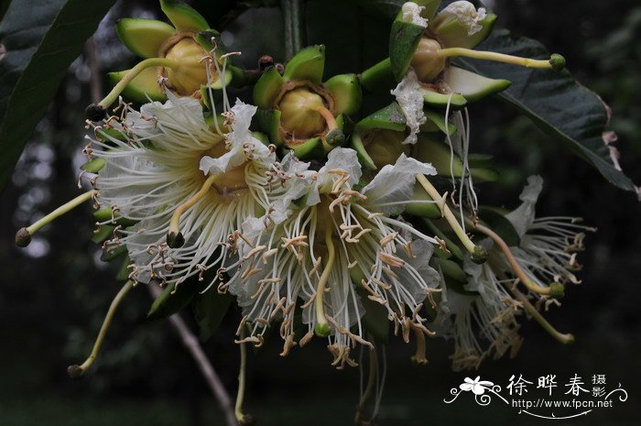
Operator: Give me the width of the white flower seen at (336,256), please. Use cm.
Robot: roughly 7.3 cm
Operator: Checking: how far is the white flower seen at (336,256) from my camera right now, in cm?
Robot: roughly 38.8 cm
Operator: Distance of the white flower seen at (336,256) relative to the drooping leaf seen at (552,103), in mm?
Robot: roughly 102 mm
